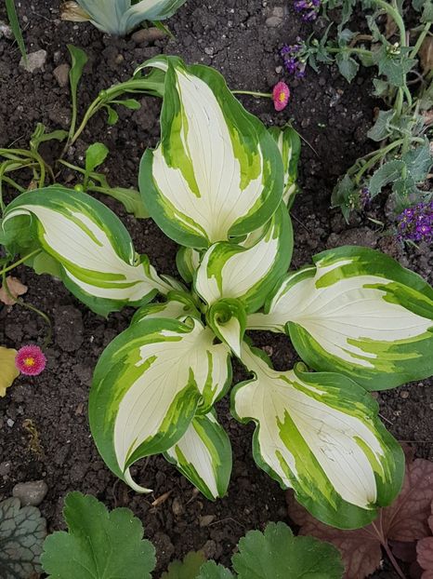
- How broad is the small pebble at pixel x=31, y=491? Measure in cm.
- about 1.8 cm
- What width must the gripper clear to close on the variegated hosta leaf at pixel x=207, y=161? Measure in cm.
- about 9.6 cm
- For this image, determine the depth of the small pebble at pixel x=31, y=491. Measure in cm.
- about 71.2 cm
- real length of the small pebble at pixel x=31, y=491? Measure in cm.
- about 2.7 cm
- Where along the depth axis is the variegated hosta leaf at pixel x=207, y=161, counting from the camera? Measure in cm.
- about 65.2 cm
